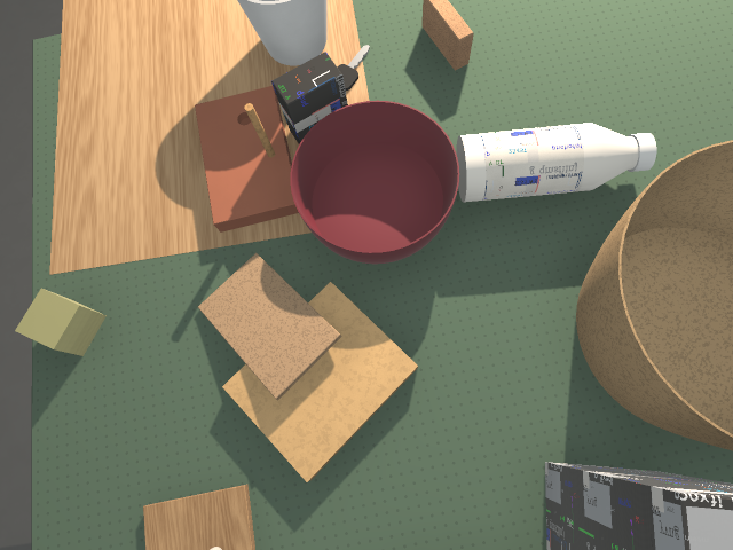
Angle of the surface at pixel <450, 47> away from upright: 0°
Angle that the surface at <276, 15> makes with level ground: 81°
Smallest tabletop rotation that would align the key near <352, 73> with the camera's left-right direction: 56°
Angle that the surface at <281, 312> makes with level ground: 14°
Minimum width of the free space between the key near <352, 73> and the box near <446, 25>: 2.2 inches
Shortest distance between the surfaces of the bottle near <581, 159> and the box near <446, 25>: 3.6 inches
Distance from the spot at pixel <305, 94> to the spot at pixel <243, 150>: 3.4 inches
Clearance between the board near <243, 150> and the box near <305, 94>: 0.2 inches
